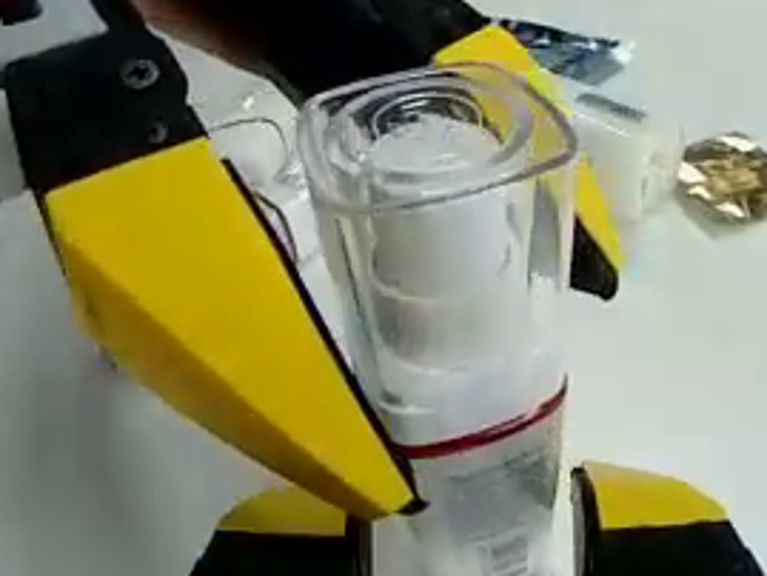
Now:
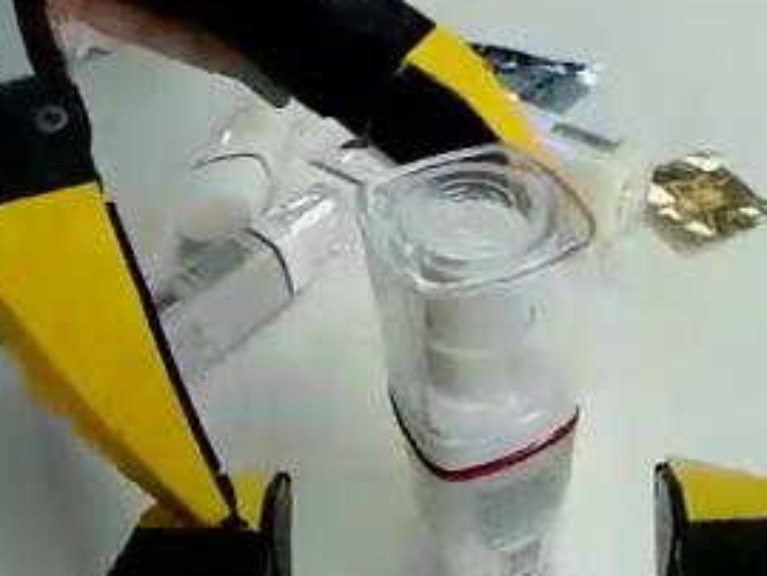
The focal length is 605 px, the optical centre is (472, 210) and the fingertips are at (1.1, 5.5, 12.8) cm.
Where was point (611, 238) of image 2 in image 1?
[637, 216]
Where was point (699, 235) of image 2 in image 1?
[731, 216]
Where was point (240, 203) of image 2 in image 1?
[255, 166]
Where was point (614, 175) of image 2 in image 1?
[641, 148]
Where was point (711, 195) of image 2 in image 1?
[746, 176]
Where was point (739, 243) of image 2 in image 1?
out of view
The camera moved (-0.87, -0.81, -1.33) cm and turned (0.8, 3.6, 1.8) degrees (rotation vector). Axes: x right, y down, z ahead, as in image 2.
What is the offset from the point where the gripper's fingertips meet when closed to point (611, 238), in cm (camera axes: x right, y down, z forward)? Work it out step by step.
Match in image 1: (637, 216)
Lens distortion: small
Corrected for the turn = (637, 216) rotated by (-0.8, -3.6, -1.8) degrees = (597, 220)
Shift in y = 220 - 238 = -18 px
Pixels from centre = 220 - 210 = 10 px
Depth = (focal length × move down - pixels from centre × move ahead) / shift = (605 × (-0.81) - 10 × (-1.33)) / (-18) = (-490.05 - (-13.3)) / (-18) = -476.75 / (-18) = 26.5 cm
Right of the camera = (x - centre x) × depth / focal length = (611 - 472) × 26.5 / 605 = 6.1 cm
Down from the camera = (y - centre y) × depth / focal length = (238 - 210) × 26.5 / 605 = 1.2 cm
Offset = (right, down, depth) - fingertips = (6.1, 1.2, 26.5) - (1.1, 5.5, 12.8) = (5.0, -4.3, 13.7) cm
Would closing now pinch that exact spot? no
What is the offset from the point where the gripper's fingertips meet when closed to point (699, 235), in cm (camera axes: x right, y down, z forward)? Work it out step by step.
Match in image 1: (731, 216)
Lens distortion: too large to triangulate
Depth by eye ≈ 25.7 cm
Right of the camera ≈ 10.2 cm
Down from the camera ≈ 1.1 cm
Offset = (right, down, depth) - fingertips = (10.2, 1.1, 25.7) - (1.1, 5.5, 12.8) = (9.1, -4.4, 12.9) cm
Would closing now pinch that exact spot? no
